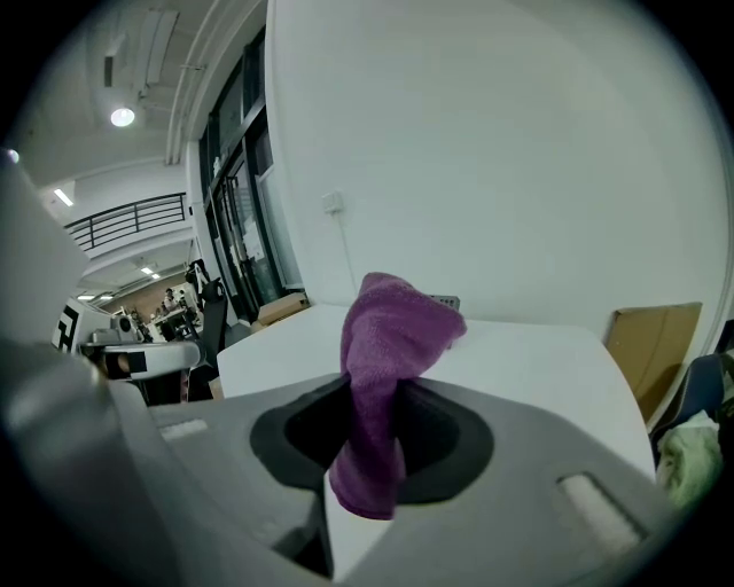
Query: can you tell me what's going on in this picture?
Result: a gripper is holding up a purple cloth over a white table, with a white wall behind it and a larger room off to the left.
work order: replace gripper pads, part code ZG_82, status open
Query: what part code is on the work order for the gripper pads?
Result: the part code is ZG_82.
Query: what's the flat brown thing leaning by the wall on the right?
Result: it looks like a piece of cardboard.
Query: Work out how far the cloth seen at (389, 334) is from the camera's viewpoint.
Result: approx. 8.8 cm
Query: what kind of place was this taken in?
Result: an indoor workspace with white walls
